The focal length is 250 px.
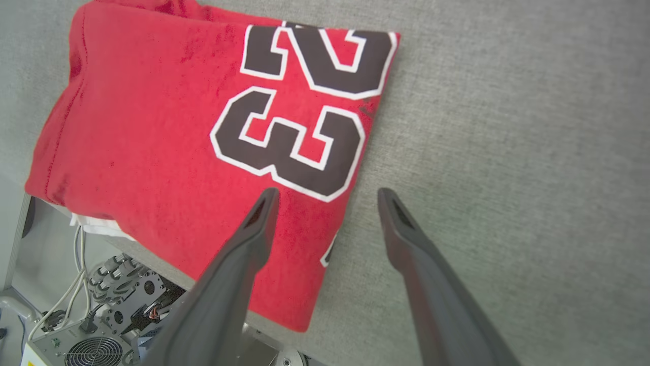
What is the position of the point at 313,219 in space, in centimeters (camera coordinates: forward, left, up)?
(13.0, 0.5, -2.1)

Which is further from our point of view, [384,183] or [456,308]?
[384,183]

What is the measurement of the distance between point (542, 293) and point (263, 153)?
15.7 cm

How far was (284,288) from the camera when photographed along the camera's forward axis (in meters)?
0.140

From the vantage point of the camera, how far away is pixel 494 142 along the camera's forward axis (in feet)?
0.392

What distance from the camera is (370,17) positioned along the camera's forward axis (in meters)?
0.135

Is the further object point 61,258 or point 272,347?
point 61,258

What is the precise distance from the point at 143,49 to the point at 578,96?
0.801 feet

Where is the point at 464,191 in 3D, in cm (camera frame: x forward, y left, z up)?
(12.4, -7.1, -0.6)

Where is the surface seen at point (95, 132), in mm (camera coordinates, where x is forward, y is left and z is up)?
(165, 156, 32)

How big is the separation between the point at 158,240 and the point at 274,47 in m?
0.135

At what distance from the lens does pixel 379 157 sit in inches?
5.30

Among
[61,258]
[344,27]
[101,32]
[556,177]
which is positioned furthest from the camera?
[61,258]

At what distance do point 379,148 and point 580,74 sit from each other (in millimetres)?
99

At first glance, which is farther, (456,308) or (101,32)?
(101,32)

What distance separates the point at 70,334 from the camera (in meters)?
0.585

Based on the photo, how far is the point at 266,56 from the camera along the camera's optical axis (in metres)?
0.135

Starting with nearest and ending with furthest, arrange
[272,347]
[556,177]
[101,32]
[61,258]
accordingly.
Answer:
[556,177] → [101,32] → [272,347] → [61,258]

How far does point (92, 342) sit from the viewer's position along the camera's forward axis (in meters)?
0.586

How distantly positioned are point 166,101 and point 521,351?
24.5 cm

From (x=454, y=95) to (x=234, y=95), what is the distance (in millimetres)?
118

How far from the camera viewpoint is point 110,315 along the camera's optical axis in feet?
1.479

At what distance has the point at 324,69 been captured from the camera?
4.92 inches
